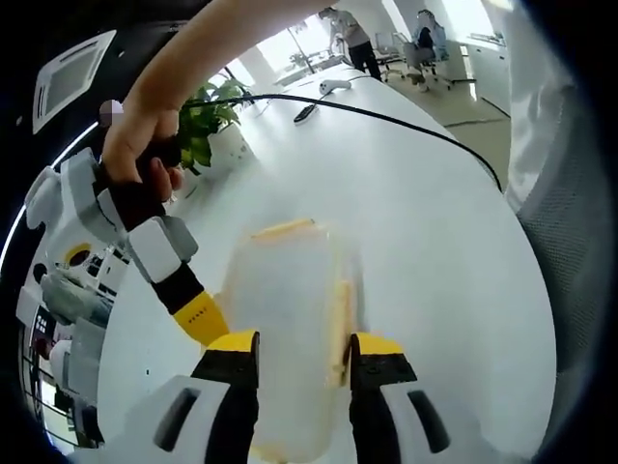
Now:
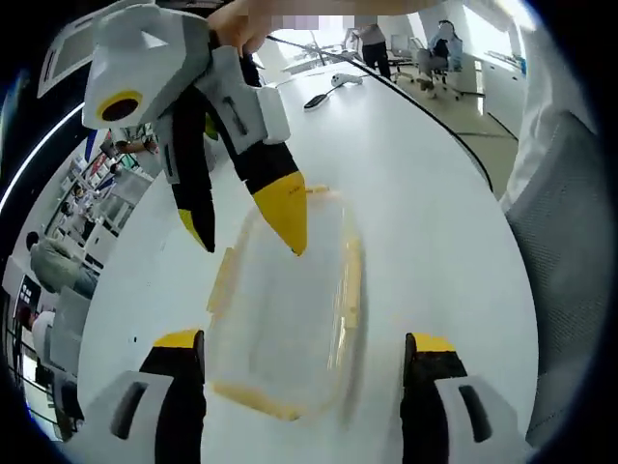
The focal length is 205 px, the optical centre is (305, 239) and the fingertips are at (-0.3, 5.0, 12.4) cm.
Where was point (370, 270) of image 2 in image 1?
[368, 288]
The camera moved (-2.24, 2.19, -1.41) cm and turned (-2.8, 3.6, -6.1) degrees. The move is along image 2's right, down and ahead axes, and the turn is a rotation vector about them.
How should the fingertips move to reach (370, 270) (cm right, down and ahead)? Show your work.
In image 1: (368, 288)
Lens distortion: too large to triangulate
Depth by eye ≈ 19.7 cm
Right of the camera ≈ 6.5 cm
Down from the camera ≈ 3.1 cm
From the fingertips = (right, down, depth) − fingertips = (6.5, 3.1, 19.7) − (-0.3, 5.0, 12.4) = (6.8, -1.9, 7.3) cm
Between the fingers? no
